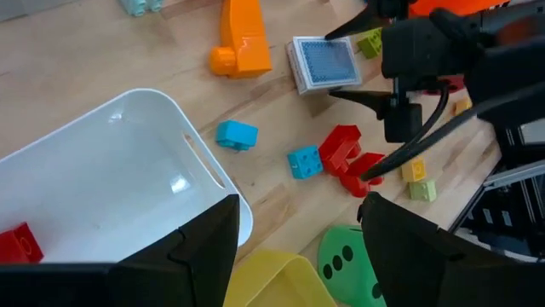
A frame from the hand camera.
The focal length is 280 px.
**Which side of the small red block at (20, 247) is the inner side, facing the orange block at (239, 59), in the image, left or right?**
right

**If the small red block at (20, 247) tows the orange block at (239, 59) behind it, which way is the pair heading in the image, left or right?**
left

